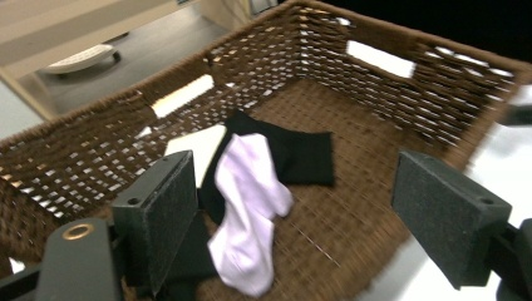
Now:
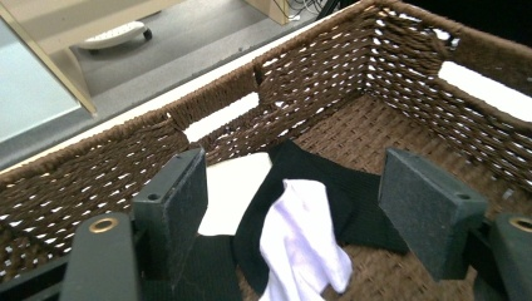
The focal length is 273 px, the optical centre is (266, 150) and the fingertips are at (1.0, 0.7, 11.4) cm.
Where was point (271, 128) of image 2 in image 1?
[226, 105]
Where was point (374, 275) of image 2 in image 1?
[309, 203]
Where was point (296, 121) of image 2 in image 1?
[248, 100]
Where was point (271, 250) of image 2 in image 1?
[226, 188]
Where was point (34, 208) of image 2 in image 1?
[31, 170]
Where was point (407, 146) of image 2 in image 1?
[335, 111]
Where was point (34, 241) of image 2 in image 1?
[31, 201]
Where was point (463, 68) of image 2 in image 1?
[360, 44]
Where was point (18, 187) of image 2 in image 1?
[18, 149]
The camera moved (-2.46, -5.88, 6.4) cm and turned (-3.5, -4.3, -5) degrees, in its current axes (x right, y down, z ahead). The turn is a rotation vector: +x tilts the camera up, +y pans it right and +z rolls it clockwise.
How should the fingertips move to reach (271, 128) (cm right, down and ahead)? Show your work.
Same point in image 1: (226, 105)
Lens distortion: small
Corrected for the turn = (226, 105) rotated by (3.5, 4.3, 5) degrees = (251, 86)
Parallax in y = 86 − 128 = -42 px
Pixels from centre = 86 − 150 = -64 px
Depth = (focal length × move down − pixels from centre × move ahead) ÷ parallax = (273 × (-5.88) − (-64) × 6.4) ÷ (-42) = (-1605.24 − (-409.6)) ÷ (-42) = -1195.64 ÷ (-42) = 28.5 cm
Right of the camera = (x − centre x) × depth ÷ focal length = (271 − 266) × 28.5 ÷ 273 = 0.5 cm
Down from the camera = (y − centre y) × depth ÷ focal length = (128 − 150) × 28.5 ÷ 273 = -2.3 cm
From the fingertips = (right, down, depth) − fingertips = (0.5, -2.3, 28.5) − (1.0, 0.7, 11.4) = (-0.5, -3.0, 17.1) cm
Between the fingers? no
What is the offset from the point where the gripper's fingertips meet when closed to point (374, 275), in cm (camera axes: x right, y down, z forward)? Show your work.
Same point in image 1: (309, 203)
Lens distortion: small
Corrected for the turn = (309, 203) rotated by (3.5, 4.3, 5) degrees = (326, 191)
Parallax in y = 191 − 275 = -84 px
Pixels from centre = 191 − 150 = 41 px
Depth = (focal length × move down − pixels from centre × move ahead) ÷ parallax = (273 × (-5.88) − 41 × 6.4) ÷ (-84) = (-1605.24 − 262.4) ÷ (-84) = -1867.64 ÷ (-84) = 22.2 cm
Right of the camera = (x − centre x) × depth ÷ focal length = (374 − 266) × 22.2 ÷ 273 = 8.8 cm
Down from the camera = (y − centre y) × depth ÷ focal length = (275 − 150) × 22.2 ÷ 273 = 10.2 cm
From the fingertips = (right, down, depth) − fingertips = (8.8, 10.2, 22.2) − (1.0, 0.7, 11.4) = (7.8, 9.5, 10.8) cm
Between the fingers? no
